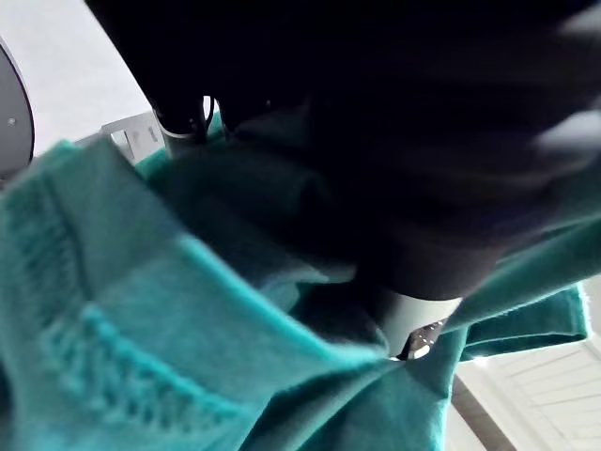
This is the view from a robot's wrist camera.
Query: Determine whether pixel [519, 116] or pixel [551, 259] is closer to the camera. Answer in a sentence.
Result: Pixel [519, 116] is closest.
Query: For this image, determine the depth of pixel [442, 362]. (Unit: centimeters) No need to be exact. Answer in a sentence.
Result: Pixel [442, 362] sits about 12 centimeters away.
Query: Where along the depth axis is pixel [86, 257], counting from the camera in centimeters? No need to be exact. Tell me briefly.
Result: Approximately 6 centimeters.
